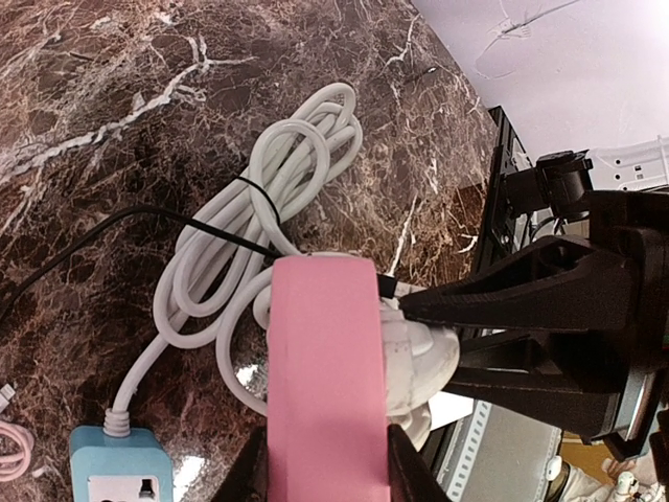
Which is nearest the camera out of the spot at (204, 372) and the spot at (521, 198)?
the spot at (204, 372)

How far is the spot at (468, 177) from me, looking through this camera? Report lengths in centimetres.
42.6cm

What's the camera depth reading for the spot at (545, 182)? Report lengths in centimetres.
40.9cm

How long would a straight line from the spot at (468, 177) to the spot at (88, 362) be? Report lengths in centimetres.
43.8cm

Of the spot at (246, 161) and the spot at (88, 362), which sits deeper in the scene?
the spot at (246, 161)

